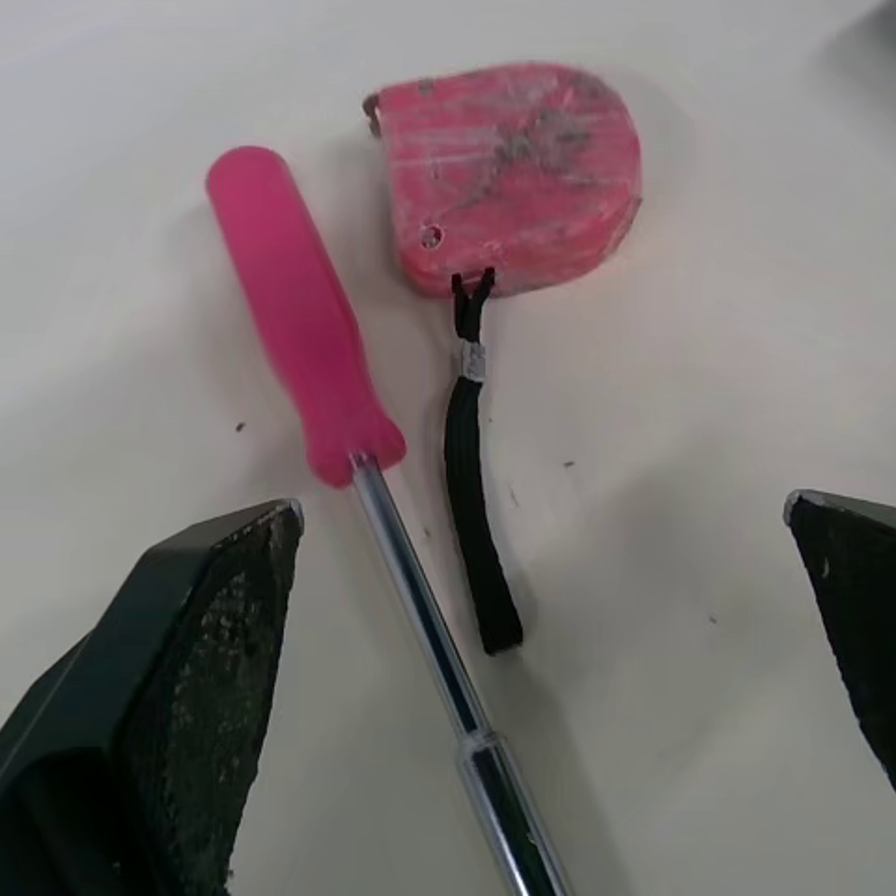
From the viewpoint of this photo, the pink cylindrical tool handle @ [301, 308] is 14.9 cm away.
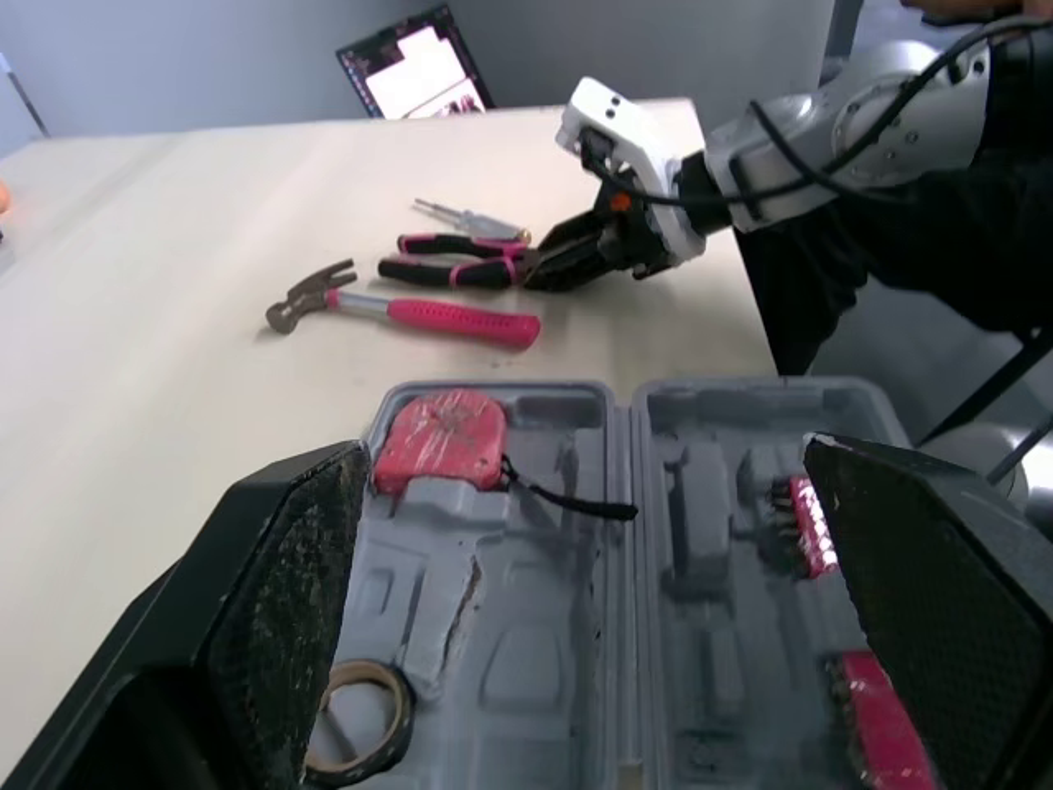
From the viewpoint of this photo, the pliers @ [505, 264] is 42.3 cm away.
